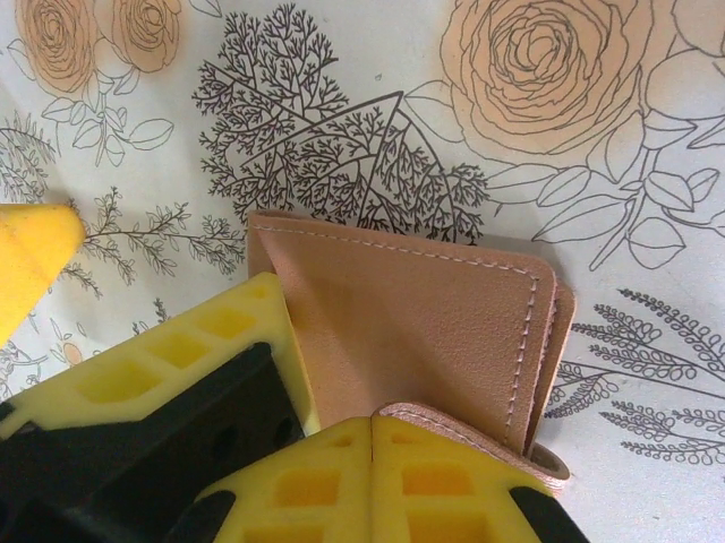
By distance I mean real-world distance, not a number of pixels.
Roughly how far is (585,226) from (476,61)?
0.129 feet

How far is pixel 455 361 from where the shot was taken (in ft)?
0.33

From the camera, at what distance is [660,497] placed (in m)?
0.10

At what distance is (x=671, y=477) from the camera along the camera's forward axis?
0.09 metres

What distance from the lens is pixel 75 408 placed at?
6.4 cm

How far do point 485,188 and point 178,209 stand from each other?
9.4cm

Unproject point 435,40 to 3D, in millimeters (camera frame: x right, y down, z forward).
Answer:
(14, -47, 90)

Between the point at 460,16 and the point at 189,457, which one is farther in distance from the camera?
the point at 460,16

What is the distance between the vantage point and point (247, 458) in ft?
0.25

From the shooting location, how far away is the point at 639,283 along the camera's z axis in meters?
0.09

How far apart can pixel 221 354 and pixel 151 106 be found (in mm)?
90

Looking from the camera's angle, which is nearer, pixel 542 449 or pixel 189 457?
pixel 189 457

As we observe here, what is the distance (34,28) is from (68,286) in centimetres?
9.4

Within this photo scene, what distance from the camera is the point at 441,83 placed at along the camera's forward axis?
0.300 ft

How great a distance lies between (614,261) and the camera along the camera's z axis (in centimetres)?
8.7

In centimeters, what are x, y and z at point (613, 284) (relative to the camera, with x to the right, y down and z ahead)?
(4.9, 0.3, 8.8)

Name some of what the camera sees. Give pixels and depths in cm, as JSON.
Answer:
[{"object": "card holder", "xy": [419, 328], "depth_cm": 10.2}]
